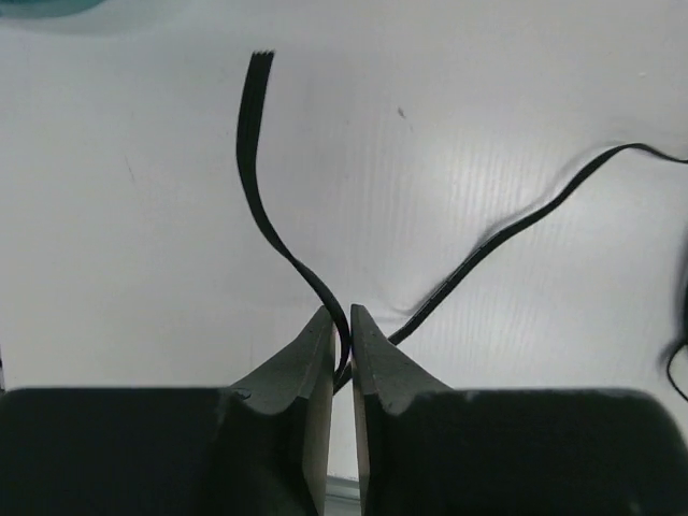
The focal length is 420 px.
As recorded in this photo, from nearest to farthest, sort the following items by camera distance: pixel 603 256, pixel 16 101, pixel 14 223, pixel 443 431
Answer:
pixel 443 431 → pixel 603 256 → pixel 16 101 → pixel 14 223

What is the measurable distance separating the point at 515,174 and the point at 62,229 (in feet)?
1.028

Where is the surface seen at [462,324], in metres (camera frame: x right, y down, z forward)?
(0.078, 0.040, 0.285)

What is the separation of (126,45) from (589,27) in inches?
10.90

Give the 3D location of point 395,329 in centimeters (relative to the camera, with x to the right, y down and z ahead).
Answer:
(3.3, 4.5, 29.1)

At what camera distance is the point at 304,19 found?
0.814 ft

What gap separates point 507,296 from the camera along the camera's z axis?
0.905 feet

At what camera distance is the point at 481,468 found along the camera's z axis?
0.104 ft

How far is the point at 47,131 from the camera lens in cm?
28.5

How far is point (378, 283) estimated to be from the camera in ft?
0.932

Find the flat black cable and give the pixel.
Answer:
(246,140)

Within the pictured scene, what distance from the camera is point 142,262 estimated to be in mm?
301

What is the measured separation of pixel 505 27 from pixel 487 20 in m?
0.011

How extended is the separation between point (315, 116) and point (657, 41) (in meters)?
0.195

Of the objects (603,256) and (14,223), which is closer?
(603,256)

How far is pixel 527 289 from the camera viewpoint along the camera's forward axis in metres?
0.273

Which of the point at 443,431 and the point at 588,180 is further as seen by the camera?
the point at 588,180

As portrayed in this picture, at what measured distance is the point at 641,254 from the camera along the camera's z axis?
0.259 metres
